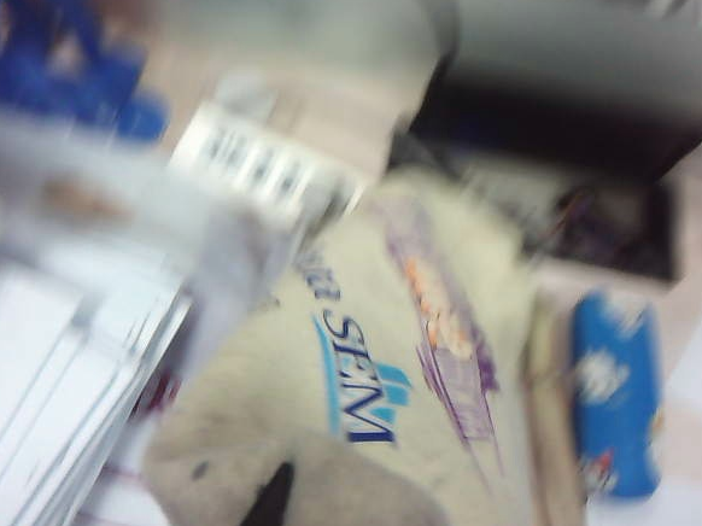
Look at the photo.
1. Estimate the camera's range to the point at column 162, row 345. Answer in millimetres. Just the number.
385
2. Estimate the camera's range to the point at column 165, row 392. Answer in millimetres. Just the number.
391
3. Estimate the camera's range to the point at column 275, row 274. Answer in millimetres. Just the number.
417
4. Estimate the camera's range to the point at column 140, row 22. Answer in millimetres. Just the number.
478
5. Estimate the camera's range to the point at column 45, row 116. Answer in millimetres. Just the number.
469
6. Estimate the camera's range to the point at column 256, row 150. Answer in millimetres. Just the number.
489
